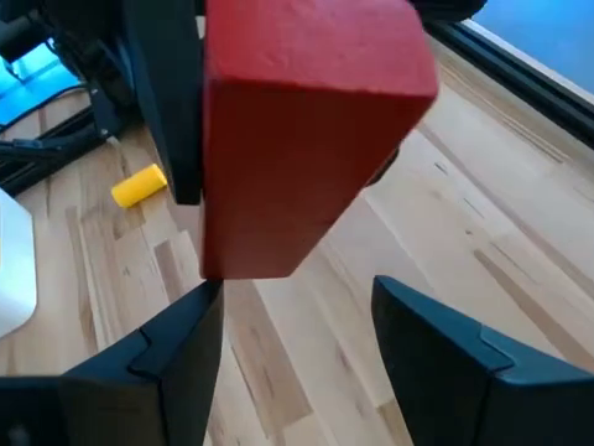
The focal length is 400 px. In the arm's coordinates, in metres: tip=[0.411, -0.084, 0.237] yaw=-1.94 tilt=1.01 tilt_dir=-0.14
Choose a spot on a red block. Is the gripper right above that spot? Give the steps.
Red block: pixel (321, 84)
Where the gripper would land: (302, 292)
Gap right in the image: about 0.021 m
Gap up in the image: about -0.005 m, ignoring height (the point only appears above the landing spot because of the viewpoint)
Image right, in the arm's axes = (cos(yaw), sin(yaw)) = (cos(-1.94), sin(-1.94)) = (-0.361, -0.933)
Image up, in the arm's axes = (-sin(yaw), cos(yaw)) = (0.933, -0.361)
Move = gap right * image right + gap up * image up = 0.021 * (-0.361, -0.933) + (-0.005) * (0.933, -0.361) = (-0.012, -0.018) m
Goal = tip + move = (0.411, -0.084) + (-0.012, -0.018) = (0.399, -0.102) m
Distance to move = sqrt((-0.012)^2 + (-0.018)^2) = 0.022 m
Lined up (within 0.02 m)? 0.022 >= 0.02, so no
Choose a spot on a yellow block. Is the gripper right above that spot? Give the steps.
Yellow block: pixel (147, 181)
Where the gripper would land: (302, 292)
Gap right in the image: about -0.231 m
Gap up in the image: about 0.272 m
Image right, in the arm's axes = (cos(yaw), sin(yaw)) = (cos(-1.94), sin(-1.94)) = (-0.361, -0.933)
Image up, in the arm's axes = (-sin(yaw), cos(yaw)) = (0.933, -0.361)
Move = gap right * image right + gap up * image up = -0.231 * (-0.361, -0.933) + 0.272 * (0.933, -0.361) = (0.337, 0.117) m
Goal = tip + move = (0.411, -0.084) + (0.337, 0.117) = (0.748, 0.033) m
Distance to move = sqrt(0.337^2 + 0.117^2) = 0.357 m
Lined up (within 0.02 m)? 0.357 >= 0.02, so no
